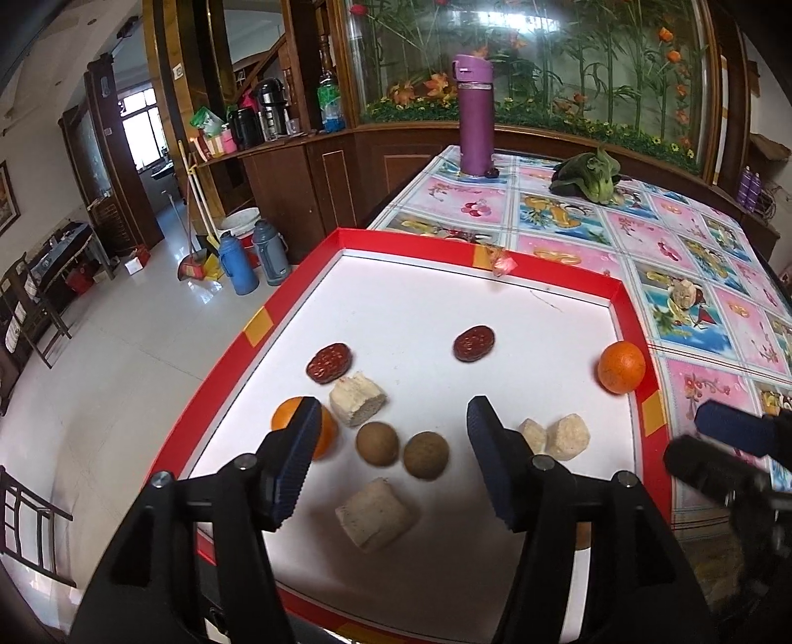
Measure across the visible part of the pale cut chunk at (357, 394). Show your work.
True span ≈ 2.8 cm
Edge pixels: (333, 415), (373, 382)
Apparent span = √((373 − 333)² + (415 − 382)²) = 52 px
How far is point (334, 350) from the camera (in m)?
0.18
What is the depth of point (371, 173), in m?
1.36
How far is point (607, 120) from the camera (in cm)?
85.3
